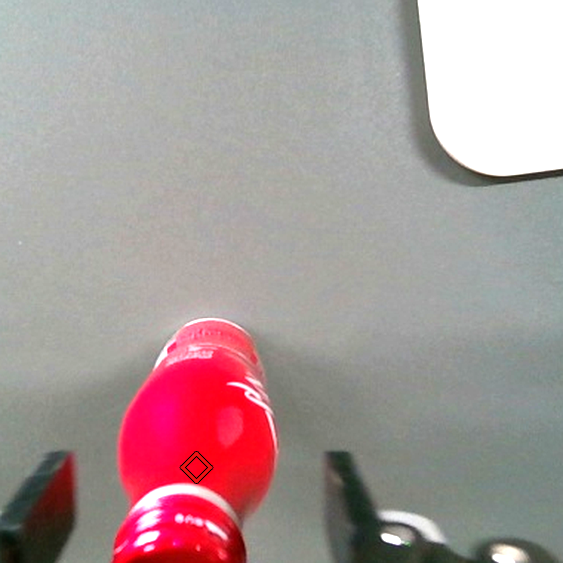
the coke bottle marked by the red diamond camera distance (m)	0.14
